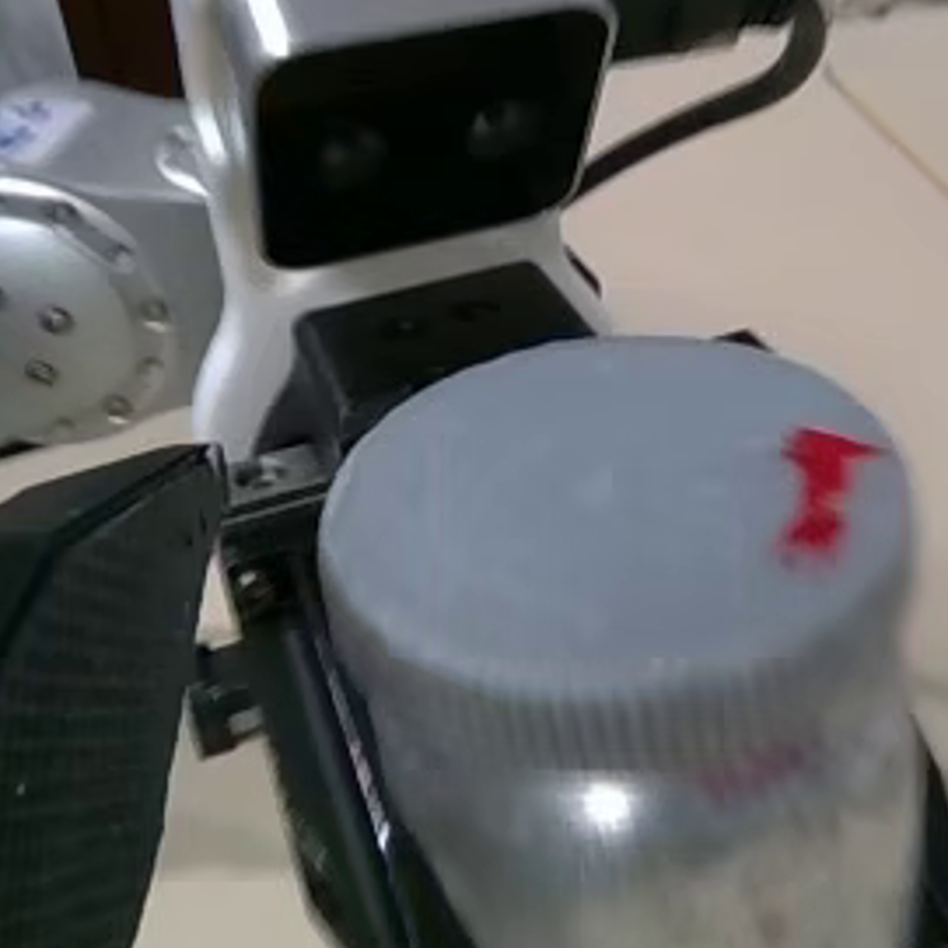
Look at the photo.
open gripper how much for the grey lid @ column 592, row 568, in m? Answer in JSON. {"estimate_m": 0.046}
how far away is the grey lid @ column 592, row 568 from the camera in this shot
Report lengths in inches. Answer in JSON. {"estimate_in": 4.1}
